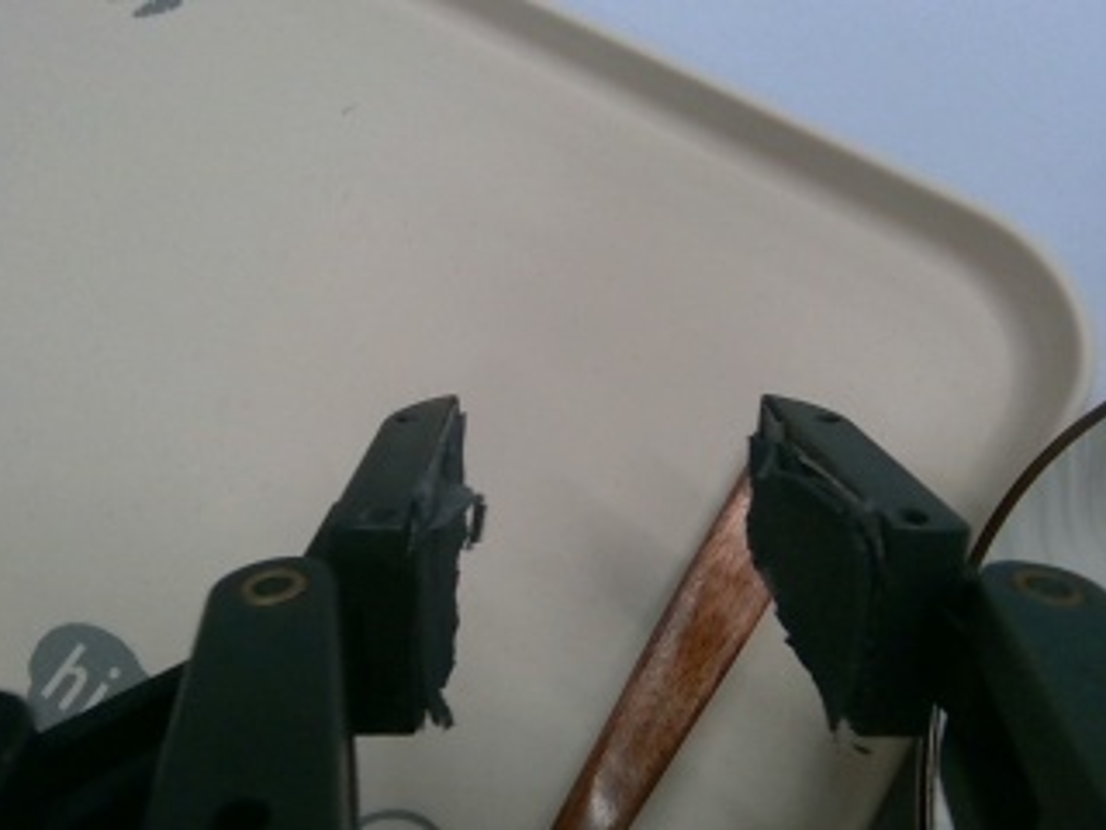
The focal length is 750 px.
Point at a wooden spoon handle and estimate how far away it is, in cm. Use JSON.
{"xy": [720, 596], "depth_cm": 13.2}
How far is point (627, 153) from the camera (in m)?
0.184
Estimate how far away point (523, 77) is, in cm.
19.7
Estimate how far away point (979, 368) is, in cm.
15.5
